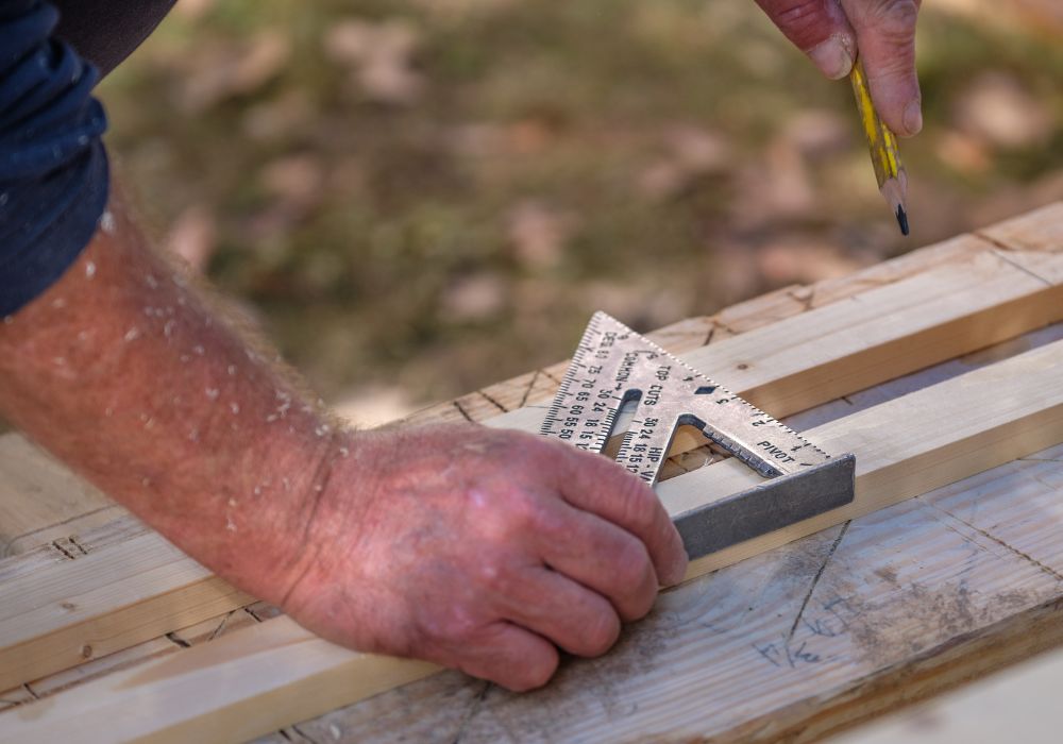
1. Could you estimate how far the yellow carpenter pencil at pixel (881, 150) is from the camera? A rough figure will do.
60cm.
